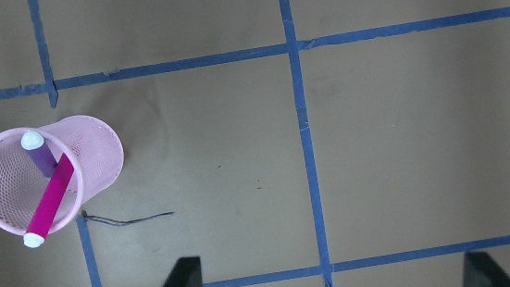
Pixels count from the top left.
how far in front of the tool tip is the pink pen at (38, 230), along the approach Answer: 162 millimetres
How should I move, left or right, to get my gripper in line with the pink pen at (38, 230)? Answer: Left
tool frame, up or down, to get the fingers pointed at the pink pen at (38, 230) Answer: Down
